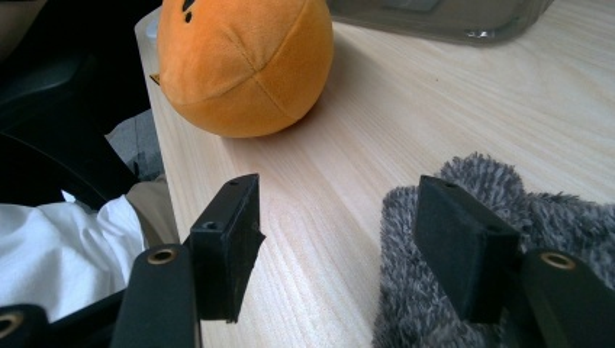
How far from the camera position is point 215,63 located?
0.169m

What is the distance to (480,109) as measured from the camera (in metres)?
0.185

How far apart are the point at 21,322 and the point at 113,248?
0.310m

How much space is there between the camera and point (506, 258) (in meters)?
0.067

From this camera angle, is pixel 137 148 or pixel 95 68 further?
pixel 137 148

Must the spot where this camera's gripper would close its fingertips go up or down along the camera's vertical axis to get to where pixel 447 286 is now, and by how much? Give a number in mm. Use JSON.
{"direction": "down", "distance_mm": 22}

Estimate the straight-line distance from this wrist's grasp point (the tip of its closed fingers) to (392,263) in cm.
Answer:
5.0

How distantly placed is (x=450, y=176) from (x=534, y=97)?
0.099 m

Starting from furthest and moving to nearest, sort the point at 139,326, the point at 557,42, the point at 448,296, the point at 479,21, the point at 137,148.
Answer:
1. the point at 137,148
2. the point at 479,21
3. the point at 557,42
4. the point at 448,296
5. the point at 139,326

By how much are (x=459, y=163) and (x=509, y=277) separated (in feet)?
0.232

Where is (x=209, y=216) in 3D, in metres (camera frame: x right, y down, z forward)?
(-0.023, 0.010, 0.075)

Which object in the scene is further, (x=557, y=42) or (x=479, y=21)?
(x=479, y=21)

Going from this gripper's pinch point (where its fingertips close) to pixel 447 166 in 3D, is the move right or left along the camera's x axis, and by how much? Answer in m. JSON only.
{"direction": "right", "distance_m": 0.046}

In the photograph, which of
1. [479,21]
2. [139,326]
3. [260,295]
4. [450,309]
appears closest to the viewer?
[139,326]

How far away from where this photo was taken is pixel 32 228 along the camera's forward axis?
30.3 cm

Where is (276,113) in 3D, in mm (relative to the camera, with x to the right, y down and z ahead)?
(-19, -37, 194)

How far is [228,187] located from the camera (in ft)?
0.305

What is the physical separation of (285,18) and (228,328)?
0.550ft

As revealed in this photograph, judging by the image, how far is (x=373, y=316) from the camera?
0.474ft

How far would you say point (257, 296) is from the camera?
171mm

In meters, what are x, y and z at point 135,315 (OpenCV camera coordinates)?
(-0.028, 0.023, 0.050)

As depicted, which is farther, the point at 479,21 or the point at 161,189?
the point at 161,189

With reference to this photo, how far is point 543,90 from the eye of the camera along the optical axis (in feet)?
0.583

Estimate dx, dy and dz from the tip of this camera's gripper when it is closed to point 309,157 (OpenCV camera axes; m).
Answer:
(-0.007, -0.018, 0.101)

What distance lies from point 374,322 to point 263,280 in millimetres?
69

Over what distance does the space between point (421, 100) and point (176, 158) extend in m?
0.198

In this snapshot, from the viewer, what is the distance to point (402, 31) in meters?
0.252
